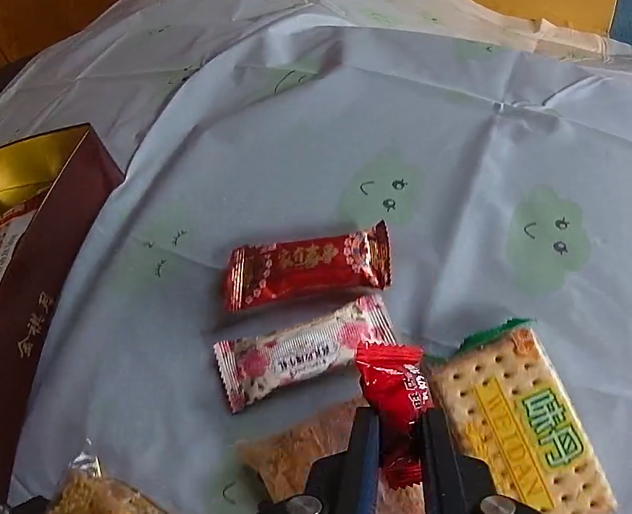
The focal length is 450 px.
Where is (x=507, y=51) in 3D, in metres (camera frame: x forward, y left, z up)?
(0.297, -0.141, 0.165)

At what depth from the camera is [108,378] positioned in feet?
0.713

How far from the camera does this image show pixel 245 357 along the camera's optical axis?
196 millimetres

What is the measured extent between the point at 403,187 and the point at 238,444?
15.7 cm

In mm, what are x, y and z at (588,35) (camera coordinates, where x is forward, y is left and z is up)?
(585, -437, 395)

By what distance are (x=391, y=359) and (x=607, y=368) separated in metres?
0.122

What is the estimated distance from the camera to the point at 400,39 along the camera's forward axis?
326 millimetres

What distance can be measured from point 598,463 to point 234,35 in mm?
430

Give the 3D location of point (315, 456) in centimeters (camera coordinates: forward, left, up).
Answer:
(15.4, 0.2, -7.4)

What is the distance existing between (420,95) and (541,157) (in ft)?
0.297

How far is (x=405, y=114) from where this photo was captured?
269 millimetres

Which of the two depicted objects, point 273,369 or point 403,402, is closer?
point 403,402

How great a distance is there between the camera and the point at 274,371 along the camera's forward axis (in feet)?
0.615

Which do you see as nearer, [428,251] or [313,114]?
[428,251]

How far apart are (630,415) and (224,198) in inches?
9.65

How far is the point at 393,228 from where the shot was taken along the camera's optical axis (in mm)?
228

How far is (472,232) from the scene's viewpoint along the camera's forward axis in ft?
0.711

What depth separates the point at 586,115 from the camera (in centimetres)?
24.3

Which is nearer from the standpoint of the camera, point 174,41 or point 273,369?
point 273,369

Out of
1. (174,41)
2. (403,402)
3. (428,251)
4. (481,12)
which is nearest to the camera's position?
(403,402)

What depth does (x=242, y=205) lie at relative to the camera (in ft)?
0.845

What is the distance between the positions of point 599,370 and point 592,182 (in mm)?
113

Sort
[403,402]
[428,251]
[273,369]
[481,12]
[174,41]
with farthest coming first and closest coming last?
1. [481,12]
2. [174,41]
3. [428,251]
4. [273,369]
5. [403,402]
